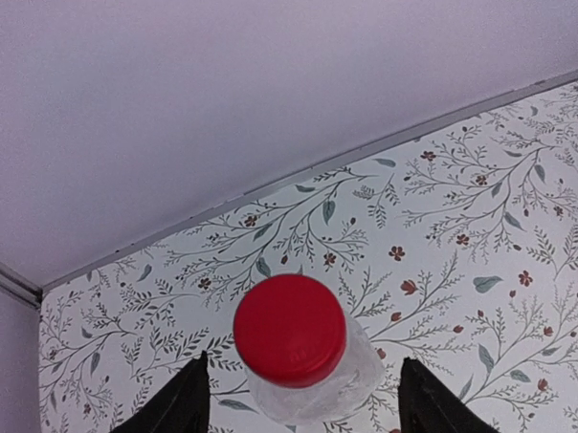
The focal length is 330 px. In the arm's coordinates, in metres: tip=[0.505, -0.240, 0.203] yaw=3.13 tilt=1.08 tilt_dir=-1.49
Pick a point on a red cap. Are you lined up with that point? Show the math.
Red cap: pixel (290, 326)
Spot straight below the gripper: (303, 377)
Gap right in the image ≈ 0.000 m
Gap up in the image ≈ 0.011 m
Image right, in the arm's axes = (cos(yaw), sin(yaw)) = (cos(3.13), sin(3.13)) = (-1.000, 0.012)
Image up, in the arm's axes = (-sin(yaw), cos(yaw)) = (-0.012, -1.000)
Move = gap right * image right + gap up * image up = 0.000 * (-1.000, 0.012) + 0.011 * (-0.012, -1.000) = (0.000, -0.011) m
New position = tip + move = (0.505, -0.240) + (0.000, -0.011) = (0.505, -0.251) m
Length of the move = sqrt(0.000^2 + (-0.011)^2) = 0.011 m
Lined up (within 0.02 m)? 0.011 < 0.02, so yes
